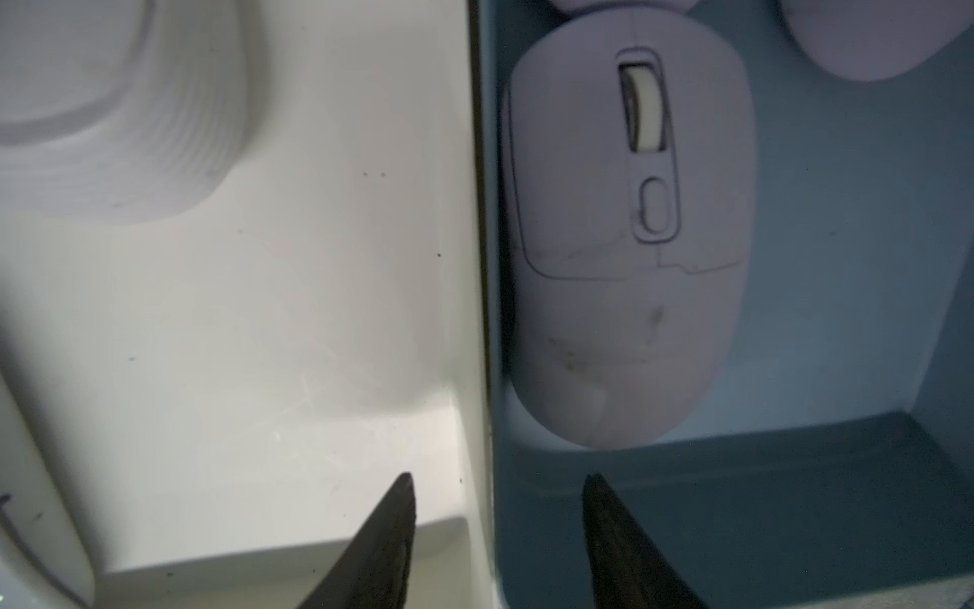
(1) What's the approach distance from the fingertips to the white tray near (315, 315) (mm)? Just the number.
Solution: 27
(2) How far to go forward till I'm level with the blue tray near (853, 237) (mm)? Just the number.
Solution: 52
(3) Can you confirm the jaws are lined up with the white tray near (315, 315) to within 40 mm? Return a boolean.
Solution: false
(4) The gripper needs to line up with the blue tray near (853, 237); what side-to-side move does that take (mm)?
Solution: 123 to the right
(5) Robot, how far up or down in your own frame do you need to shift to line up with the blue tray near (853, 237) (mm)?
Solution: 54 up
